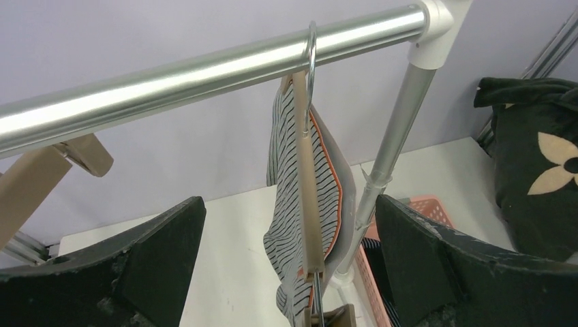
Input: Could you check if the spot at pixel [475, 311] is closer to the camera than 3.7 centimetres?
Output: No
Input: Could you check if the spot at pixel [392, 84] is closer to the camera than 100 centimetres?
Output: Yes
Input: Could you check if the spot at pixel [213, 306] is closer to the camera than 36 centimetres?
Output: No
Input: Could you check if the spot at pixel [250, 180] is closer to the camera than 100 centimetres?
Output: Yes
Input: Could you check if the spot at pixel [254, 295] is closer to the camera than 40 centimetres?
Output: No
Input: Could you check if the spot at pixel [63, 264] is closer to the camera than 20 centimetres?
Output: Yes
